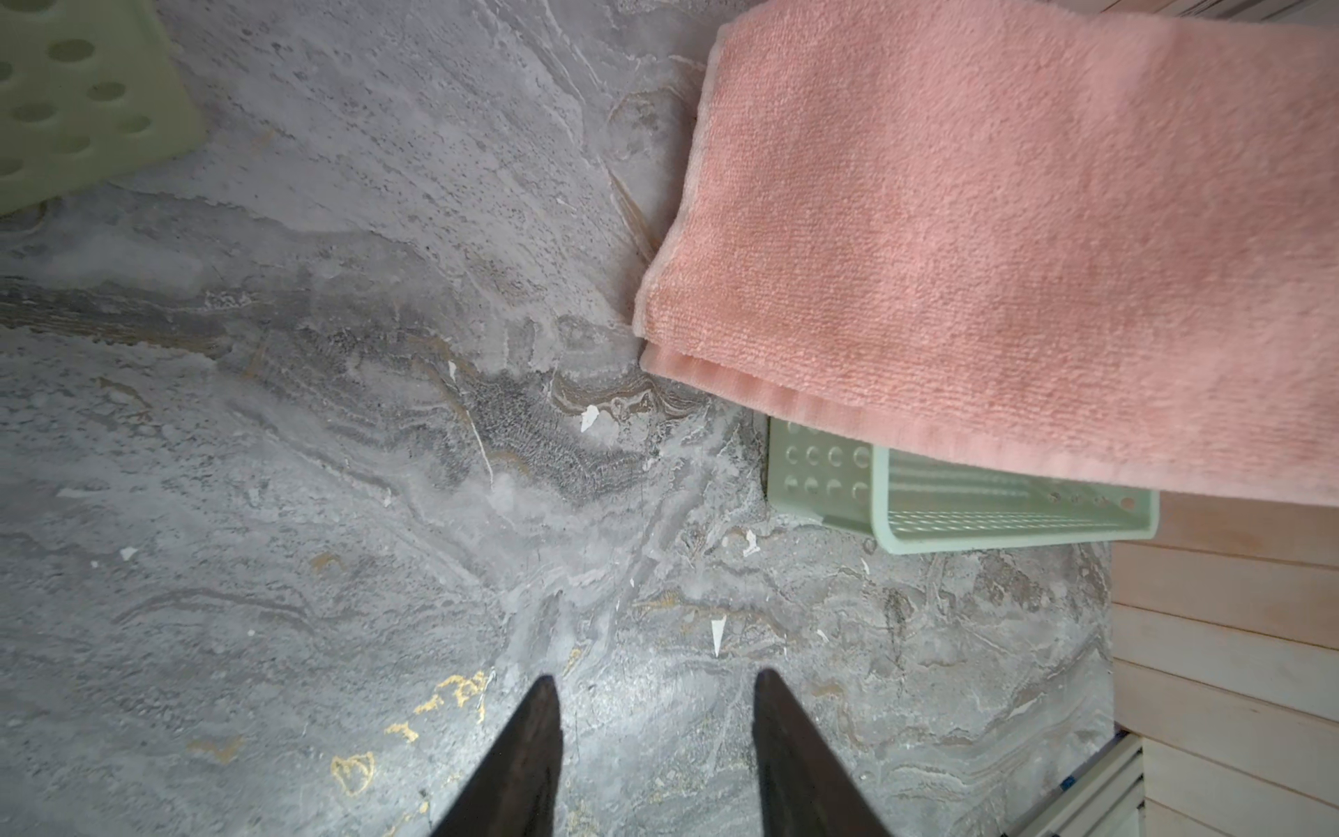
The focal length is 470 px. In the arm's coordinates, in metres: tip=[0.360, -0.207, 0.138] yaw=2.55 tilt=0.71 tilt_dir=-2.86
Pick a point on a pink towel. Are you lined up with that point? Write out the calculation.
Pink towel: at (997, 254)
Going straight down, the gripper lands at: (509, 573)
Offset right in the picture ≈ 0.155 m
Offset up in the picture ≈ 0.120 m
Picture right, in the arm's axes = (cos(yaw), sin(yaw)) = (cos(2.55), sin(2.55)) = (-0.830, 0.558)
Picture up, in the arm's axes = (-sin(yaw), cos(yaw)) = (-0.558, -0.830)
Move = offset right * picture right + offset up * picture up = 0.155 * (-0.830, 0.558) + 0.120 * (-0.558, -0.830) = (-0.196, -0.013) m
New position = tip + move = (0.360, -0.207) + (-0.196, -0.013) = (0.164, -0.220) m
Length of the move = sqrt((-0.196)^2 + (-0.013)^2) = 0.196 m
Lined up (within 0.02 m)? 0.196 >= 0.02, so no
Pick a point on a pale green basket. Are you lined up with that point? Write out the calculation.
Pale green basket: at (881, 498)
Going straight down, the gripper lands at: (509, 573)
Offset right in the picture ≈ 0.141 m
Offset up in the picture ≈ 0.029 m
Picture right, in the arm's axes = (cos(yaw), sin(yaw)) = (cos(2.55), sin(2.55)) = (-0.830, 0.558)
Picture up, in the arm's axes = (-sin(yaw), cos(yaw)) = (-0.558, -0.830)
Move = offset right * picture right + offset up * picture up = 0.141 * (-0.830, 0.558) + 0.029 * (-0.558, -0.830) = (-0.133, 0.055) m
New position = tip + move = (0.360, -0.207) + (-0.133, 0.055) = (0.227, -0.152) m
Length of the move = sqrt((-0.133)^2 + 0.055^2) = 0.144 m
Lined up (within 0.02 m)? 0.144 >= 0.02, so no
